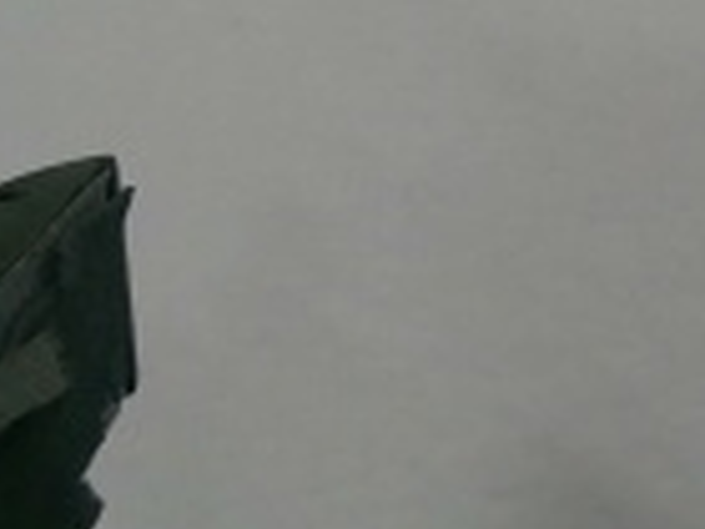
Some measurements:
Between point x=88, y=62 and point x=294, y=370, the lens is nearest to point x=294, y=370.
